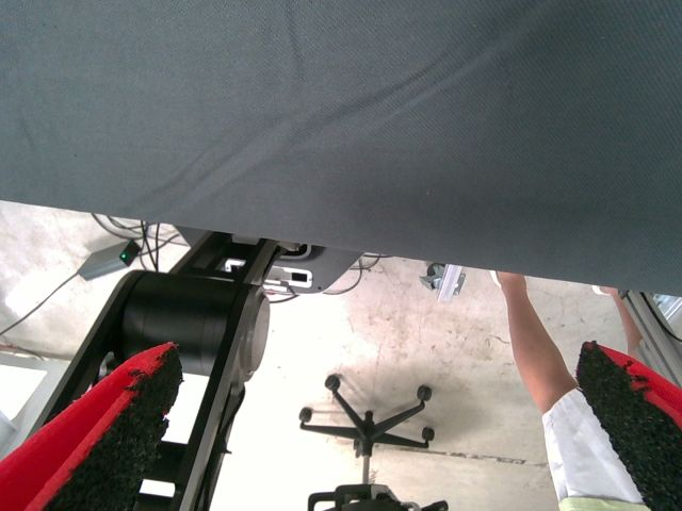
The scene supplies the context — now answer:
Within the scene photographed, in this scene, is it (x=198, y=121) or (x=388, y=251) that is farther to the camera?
(x=388, y=251)

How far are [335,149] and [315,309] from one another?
147.8 centimetres

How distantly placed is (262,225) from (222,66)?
0.236 feet

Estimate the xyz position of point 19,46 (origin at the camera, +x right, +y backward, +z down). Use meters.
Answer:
(-0.122, -0.153, -0.082)

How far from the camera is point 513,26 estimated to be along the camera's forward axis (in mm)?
133

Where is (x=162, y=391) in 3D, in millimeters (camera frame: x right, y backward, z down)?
(-38, -86, 27)

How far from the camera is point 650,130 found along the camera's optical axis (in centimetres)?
15.1

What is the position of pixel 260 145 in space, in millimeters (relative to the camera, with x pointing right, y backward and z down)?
(-35, -171, -49)

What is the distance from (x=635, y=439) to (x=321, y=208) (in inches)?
5.58

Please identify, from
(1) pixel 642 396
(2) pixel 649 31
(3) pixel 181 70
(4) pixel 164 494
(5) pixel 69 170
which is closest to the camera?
(1) pixel 642 396

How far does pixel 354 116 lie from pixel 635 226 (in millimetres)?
132

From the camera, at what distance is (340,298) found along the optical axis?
5.151ft

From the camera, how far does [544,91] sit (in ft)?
0.478

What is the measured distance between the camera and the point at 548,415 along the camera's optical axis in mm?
839

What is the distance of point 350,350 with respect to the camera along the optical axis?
1782mm

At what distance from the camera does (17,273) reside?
1690 mm

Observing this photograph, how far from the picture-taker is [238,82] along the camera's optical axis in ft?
0.507

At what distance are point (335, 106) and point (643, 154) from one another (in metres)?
0.121

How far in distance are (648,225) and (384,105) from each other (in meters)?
0.127

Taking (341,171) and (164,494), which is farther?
(164,494)

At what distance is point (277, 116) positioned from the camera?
0.162 m

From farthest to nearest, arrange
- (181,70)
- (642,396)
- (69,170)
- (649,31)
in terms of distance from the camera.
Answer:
(69,170), (181,70), (649,31), (642,396)

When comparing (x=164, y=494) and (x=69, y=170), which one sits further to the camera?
(x=164, y=494)
